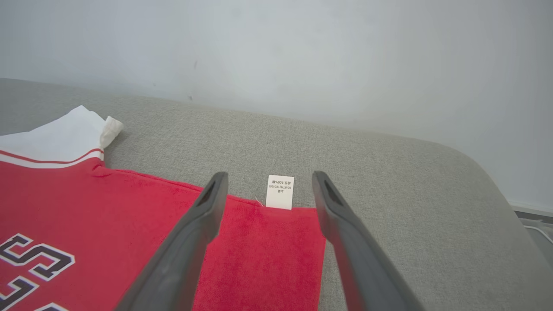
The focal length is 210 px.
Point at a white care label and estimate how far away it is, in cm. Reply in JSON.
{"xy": [281, 182], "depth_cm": 20.8}
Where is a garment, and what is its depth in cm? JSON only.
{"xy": [91, 215], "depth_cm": 18.9}
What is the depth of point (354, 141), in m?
0.332
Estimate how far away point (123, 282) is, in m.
0.158
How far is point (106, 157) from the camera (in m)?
0.242
